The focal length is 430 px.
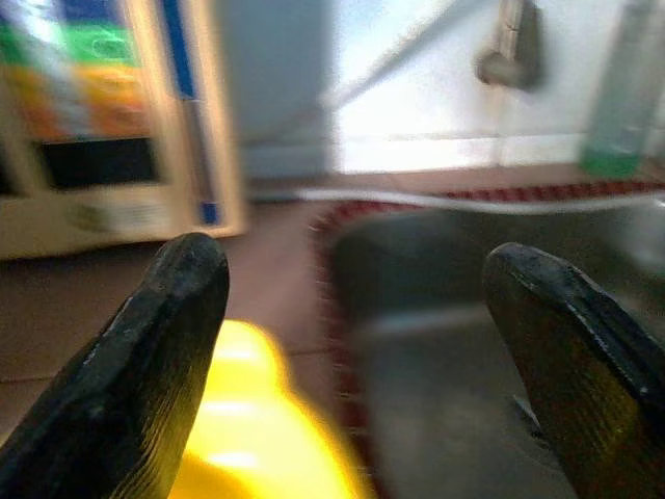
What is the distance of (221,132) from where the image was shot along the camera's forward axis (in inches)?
10.74

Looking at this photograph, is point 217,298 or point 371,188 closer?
point 217,298

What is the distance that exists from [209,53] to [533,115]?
1.249ft

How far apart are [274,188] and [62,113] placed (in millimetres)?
207

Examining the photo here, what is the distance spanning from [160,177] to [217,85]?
0.071 m

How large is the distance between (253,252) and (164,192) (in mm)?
81

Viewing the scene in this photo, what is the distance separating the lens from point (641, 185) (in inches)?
17.79

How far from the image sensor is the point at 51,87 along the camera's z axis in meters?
0.236

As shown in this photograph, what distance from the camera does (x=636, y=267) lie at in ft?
1.516

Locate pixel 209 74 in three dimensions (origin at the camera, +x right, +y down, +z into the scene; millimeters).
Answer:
(-76, -106, 252)

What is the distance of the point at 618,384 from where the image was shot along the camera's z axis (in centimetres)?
6.0

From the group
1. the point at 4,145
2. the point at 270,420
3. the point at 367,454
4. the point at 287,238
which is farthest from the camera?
the point at 287,238

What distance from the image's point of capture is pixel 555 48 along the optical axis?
44.1cm

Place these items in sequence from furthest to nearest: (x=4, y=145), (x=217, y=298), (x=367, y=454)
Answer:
(x=4, y=145), (x=367, y=454), (x=217, y=298)

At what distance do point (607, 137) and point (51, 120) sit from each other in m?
0.504

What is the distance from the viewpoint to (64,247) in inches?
11.30

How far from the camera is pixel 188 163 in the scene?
0.276 m

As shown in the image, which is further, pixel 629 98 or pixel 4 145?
pixel 629 98

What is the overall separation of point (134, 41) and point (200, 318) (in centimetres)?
22.0

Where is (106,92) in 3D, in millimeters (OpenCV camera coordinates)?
(-134, -92, 243)

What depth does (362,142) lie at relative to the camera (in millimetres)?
460

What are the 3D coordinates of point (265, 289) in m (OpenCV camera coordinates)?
(-0.049, 0.028, 0.291)

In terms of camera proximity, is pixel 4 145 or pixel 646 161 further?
pixel 646 161
